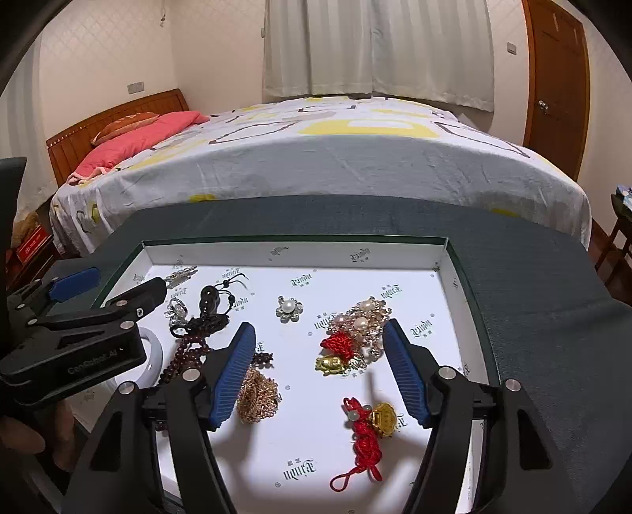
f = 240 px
In the comparison between the spot at 302,446 and the spot at 277,288, the closer to the camera is the spot at 302,446.
From the spot at 277,288 to the spot at 383,157 it is 26.7 centimeters.
From the viewpoint of this photo, the spot at 287,375 is 14.8 centimeters away.
The spot at 177,119 has a depth from the camera of 108.5 centimeters.
The spot at 384,125 appears at a camera distance of 41.1 centimeters.
From the viewpoint of this photo, the spot at 514,315 is 16.2 centimeters away.
Measured from the camera, the spot at 383,157 is 34.1 centimeters away.
